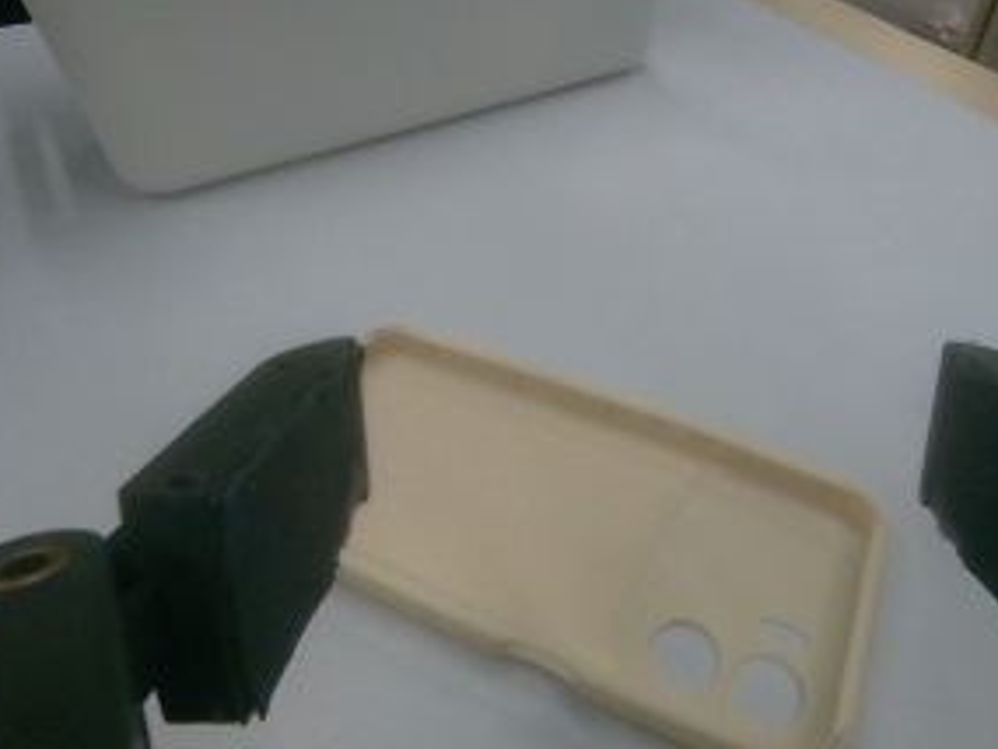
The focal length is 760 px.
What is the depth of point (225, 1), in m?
0.275
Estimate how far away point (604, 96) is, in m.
0.387
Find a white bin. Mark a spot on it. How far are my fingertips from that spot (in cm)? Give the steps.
Where the fingertips would meet: at (636, 373), depth ≈ 11.2 cm
White bin: at (264, 36), depth ≈ 29.0 cm
Ahead = object depth − fingertip depth = 29.0 − 11.2 = 17.8 cm
Right of the fingertips ≈ -12.8 cm
Down from the fingertips ≈ -11.8 cm
Distance = √(ahead² + right² + down²) = √(17.8² + (-12.8)² + (-11.8)²) = 24.9 cm
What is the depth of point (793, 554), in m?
0.207
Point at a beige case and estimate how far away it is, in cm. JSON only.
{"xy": [625, 551], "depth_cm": 20.7}
